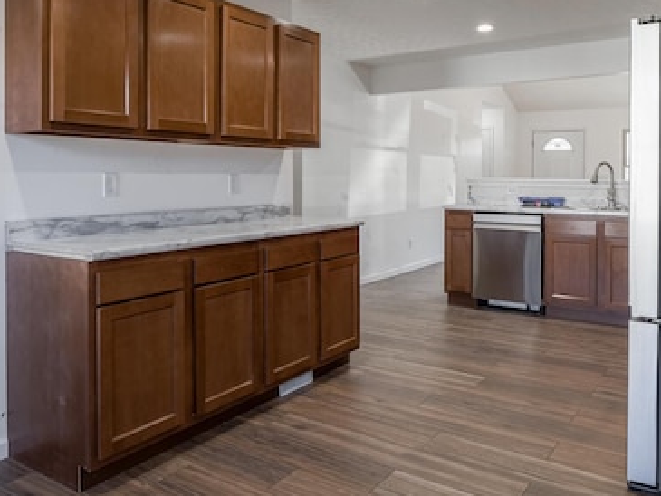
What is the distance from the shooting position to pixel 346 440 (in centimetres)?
279

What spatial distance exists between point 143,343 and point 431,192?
20.4ft

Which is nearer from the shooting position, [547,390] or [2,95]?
[2,95]

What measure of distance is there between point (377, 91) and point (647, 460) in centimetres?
513

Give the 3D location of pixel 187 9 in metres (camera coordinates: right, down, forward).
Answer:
(-0.71, -1.20, 2.84)

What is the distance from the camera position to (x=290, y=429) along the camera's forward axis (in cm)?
292

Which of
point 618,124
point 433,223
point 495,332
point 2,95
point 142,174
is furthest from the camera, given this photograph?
point 618,124

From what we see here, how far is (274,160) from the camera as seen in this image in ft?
12.7

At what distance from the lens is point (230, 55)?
10.2 ft

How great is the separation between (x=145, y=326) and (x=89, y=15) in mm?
1348

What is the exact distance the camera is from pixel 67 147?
279 cm

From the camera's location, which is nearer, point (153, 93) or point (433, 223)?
point (153, 93)

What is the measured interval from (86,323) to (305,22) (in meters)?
3.21

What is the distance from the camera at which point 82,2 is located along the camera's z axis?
2423mm

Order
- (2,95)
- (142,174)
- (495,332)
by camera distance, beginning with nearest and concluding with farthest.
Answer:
(2,95)
(142,174)
(495,332)

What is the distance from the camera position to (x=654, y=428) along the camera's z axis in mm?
2197

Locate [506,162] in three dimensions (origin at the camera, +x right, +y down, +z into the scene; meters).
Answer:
(3.34, -1.65, 10.61)

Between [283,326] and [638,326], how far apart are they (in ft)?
5.82

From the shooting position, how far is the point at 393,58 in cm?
608

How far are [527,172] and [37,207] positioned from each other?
10.4 meters

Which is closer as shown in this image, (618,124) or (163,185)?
(163,185)

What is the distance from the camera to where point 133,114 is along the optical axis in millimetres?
2660

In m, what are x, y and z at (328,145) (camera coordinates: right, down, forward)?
(-0.01, -1.10, 6.03)
